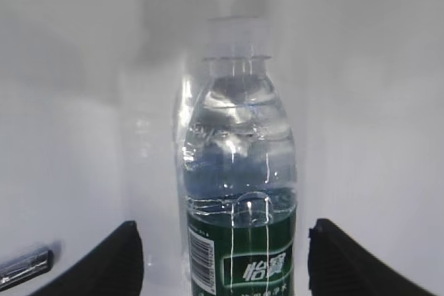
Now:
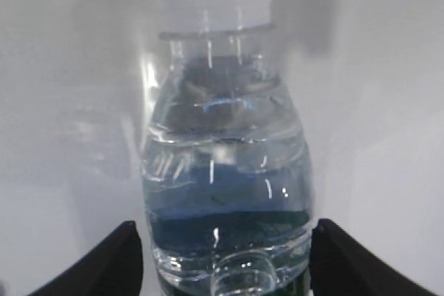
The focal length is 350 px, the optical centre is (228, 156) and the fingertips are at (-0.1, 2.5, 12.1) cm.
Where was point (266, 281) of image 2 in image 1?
[264, 216]
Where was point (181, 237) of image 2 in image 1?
[209, 186]
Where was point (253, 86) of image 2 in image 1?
[259, 95]
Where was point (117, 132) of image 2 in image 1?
[162, 127]
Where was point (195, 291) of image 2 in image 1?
[216, 222]
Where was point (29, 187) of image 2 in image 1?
[94, 163]
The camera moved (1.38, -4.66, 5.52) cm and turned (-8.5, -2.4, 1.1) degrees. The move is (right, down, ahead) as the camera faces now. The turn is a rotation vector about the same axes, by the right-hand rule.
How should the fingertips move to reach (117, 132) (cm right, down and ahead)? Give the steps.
In image 1: (162, 127)
Lens distortion: small
Without the rotation = (162, 127) rotated by (8.5, 2.4, -1.1) degrees = (175, 75)
Disparity in x = 175 - 117 = 58 px
Pixels from centre = 175 - 228 = -53 px
Depth = (focal length * move right - pixels from centre * move ahead) / disparity = (350 * 1.38 - (-53) * 5.52) / 58 = (483 - (-292.56)) / 58 = 775.56 / 58 = 13.4 cm
Right of the camera = (x - centre x) * depth / focal length = (117 - 228) * 13.4 / 350 = -4.2 cm
Down from the camera = (y - centre y) * depth / focal length = (132 - 156) * 13.4 / 350 = -0.9 cm
Offset = (right, down, depth) - fingertips = (-4.2, -0.9, 13.4) - (-0.1, 2.5, 12.1) = (-4.1, -3.4, 1.3) cm
Would closing now pinch that exact spot? no
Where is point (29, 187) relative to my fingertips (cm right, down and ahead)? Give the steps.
In image 1: (94, 163)
Lens distortion: small
Without the rotation = (94, 163) rotated by (8.5, 2.4, -1.1) degrees = (109, 114)
Disparity in x = 109 - 29 = 80 px
Pixels from centre = 109 - 228 = -119 px
Depth = (focal length * move right - pixels from centre * move ahead) / disparity = (350 * 1.38 - (-119) * 5.52) / 80 = (483 - (-656.88)) / 80 = 1139.88 / 80 = 14.2 cm
Right of the camera = (x - centre x) * depth / focal length = (29 - 228) * 14.2 / 350 = -8.1 cm
Down from the camera = (y - centre y) * depth / focal length = (187 - 156) * 14.2 / 350 = 1.3 cm
Offset = (right, down, depth) - fingertips = (-8.1, 1.3, 14.2) - (-0.1, 2.5, 12.1) = (-8.0, -1.2, 2.1) cm
Would closing now pinch that exact spot? no
